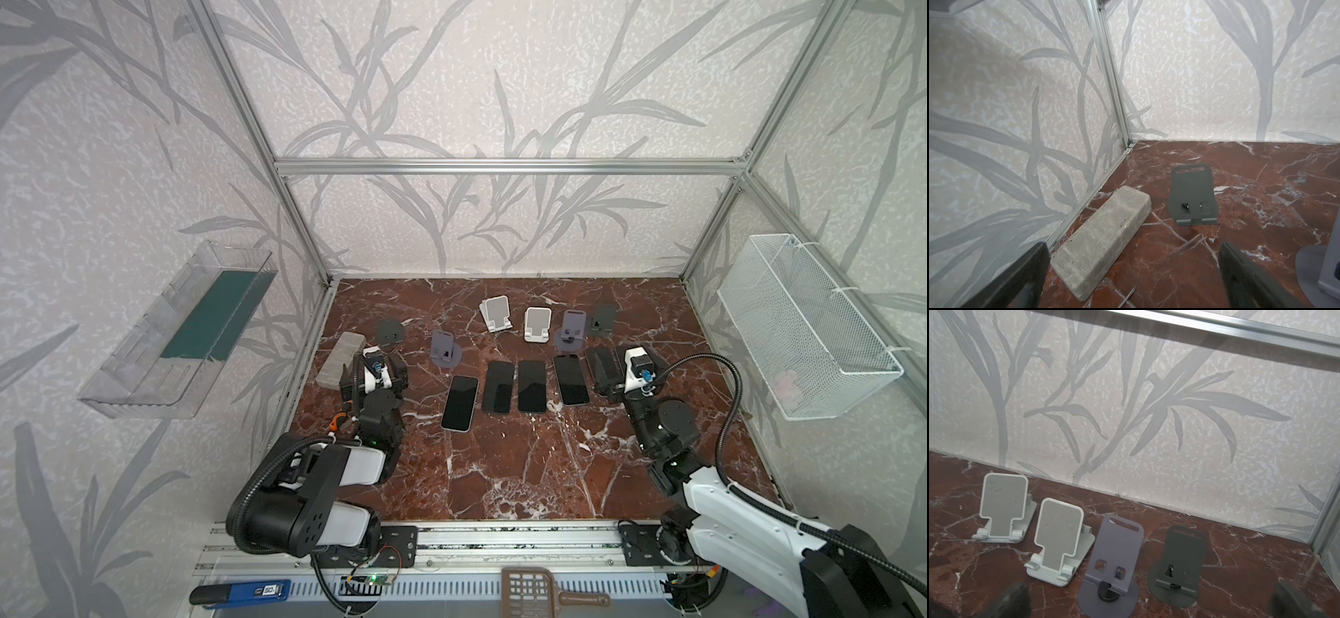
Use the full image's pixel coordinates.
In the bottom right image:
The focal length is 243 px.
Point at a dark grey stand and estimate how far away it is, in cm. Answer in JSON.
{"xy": [1179, 565], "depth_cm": 34.6}
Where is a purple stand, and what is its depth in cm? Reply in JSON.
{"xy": [1115, 561], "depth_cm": 31.5}
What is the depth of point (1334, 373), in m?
0.482
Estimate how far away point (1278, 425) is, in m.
0.529
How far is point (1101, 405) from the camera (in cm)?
57.0
